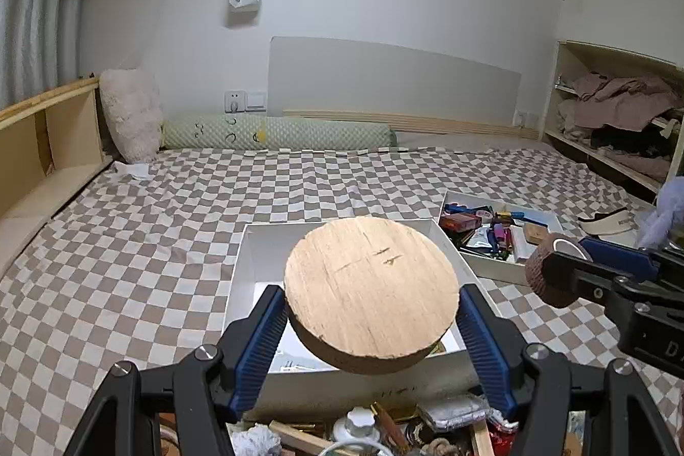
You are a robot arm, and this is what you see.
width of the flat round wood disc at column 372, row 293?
Roughly 6.3 centimeters.
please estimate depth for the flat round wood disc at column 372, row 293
Roughly 10.7 centimeters.
